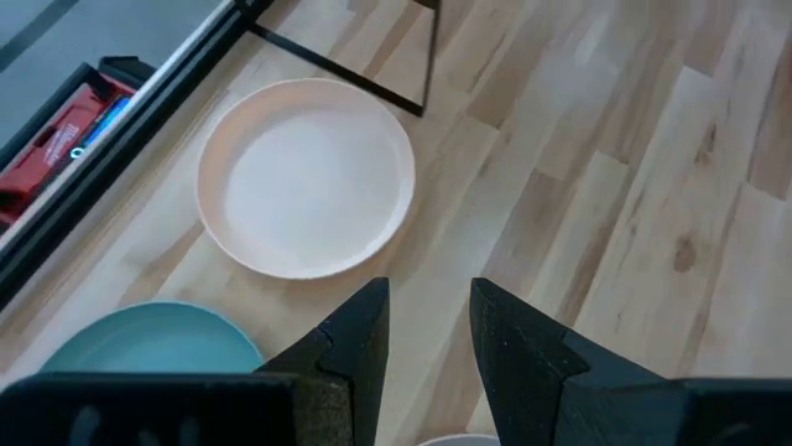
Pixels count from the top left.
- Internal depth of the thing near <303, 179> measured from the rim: 1.6 cm
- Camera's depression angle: 72 deg
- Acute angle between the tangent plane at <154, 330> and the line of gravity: 69 deg
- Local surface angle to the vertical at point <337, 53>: 90 deg
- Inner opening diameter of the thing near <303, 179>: 17.8 cm
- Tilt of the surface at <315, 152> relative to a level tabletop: 0 deg
